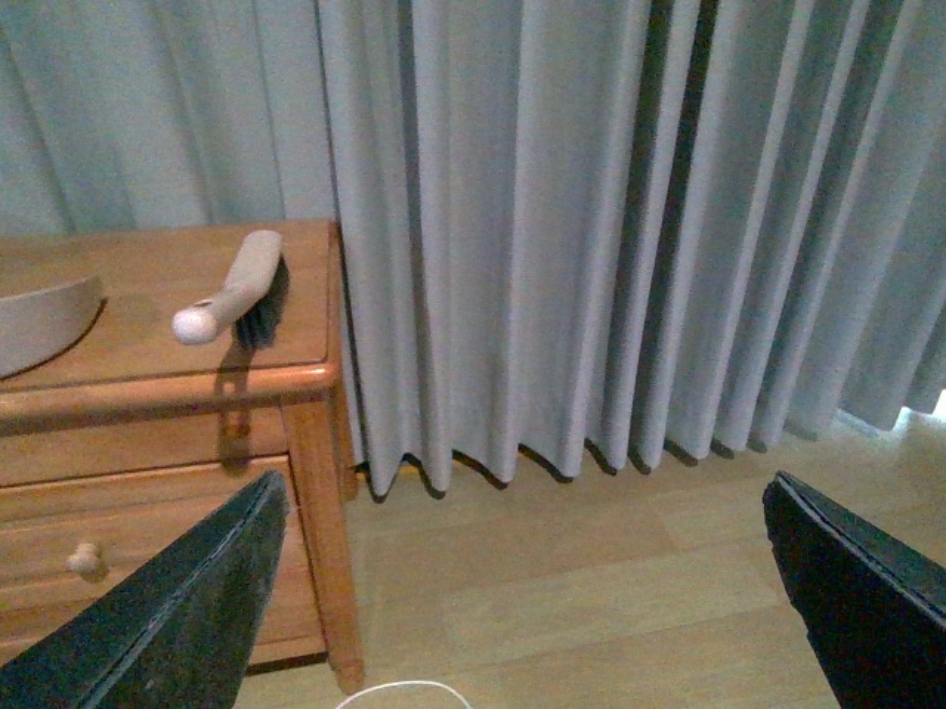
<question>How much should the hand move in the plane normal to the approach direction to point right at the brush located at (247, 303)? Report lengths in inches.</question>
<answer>7.3 in left, 4.7 in down</answer>
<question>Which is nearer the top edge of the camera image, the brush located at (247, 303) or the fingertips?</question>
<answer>the brush located at (247, 303)</answer>
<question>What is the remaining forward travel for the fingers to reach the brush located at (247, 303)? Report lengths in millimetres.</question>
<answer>343 mm</answer>
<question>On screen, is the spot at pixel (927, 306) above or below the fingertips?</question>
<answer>above</answer>
